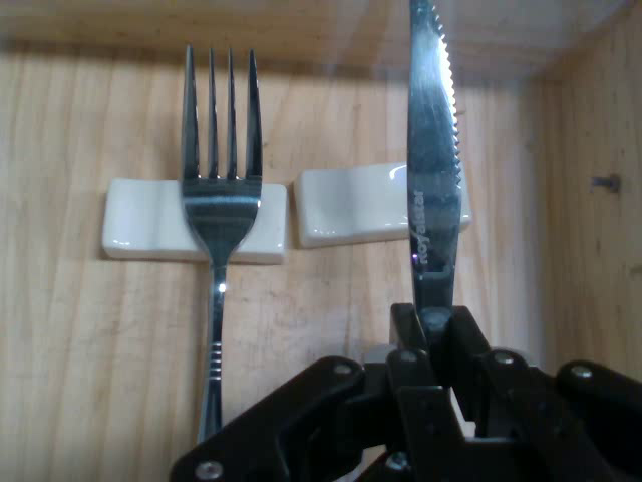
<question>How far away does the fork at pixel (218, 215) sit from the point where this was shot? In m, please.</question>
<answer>0.245 m.</answer>
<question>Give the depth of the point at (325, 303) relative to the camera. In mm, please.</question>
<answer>Roughly 261 mm.</answer>
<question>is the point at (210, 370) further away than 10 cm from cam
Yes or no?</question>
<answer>Yes</answer>
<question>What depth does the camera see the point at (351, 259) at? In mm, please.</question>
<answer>About 267 mm from the camera.</answer>
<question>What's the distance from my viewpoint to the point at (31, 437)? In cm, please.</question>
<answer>About 23.9 cm.</answer>
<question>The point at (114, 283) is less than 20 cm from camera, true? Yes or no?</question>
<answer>No</answer>
